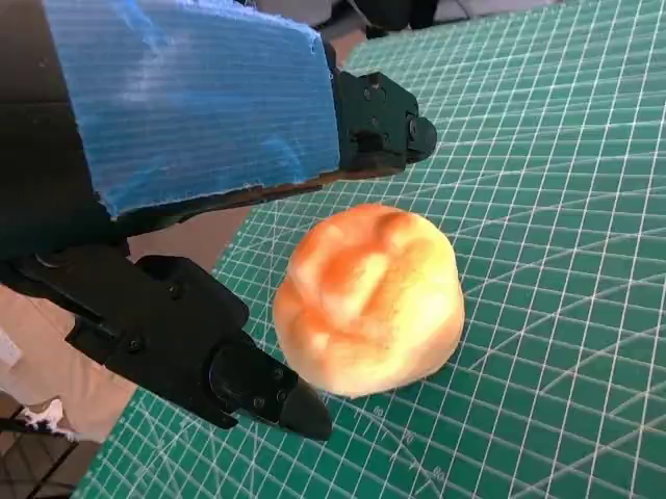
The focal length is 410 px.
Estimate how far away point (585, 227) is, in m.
0.165
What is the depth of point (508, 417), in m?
0.140
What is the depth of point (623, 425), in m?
0.125
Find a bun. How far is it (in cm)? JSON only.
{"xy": [370, 301], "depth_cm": 14.1}
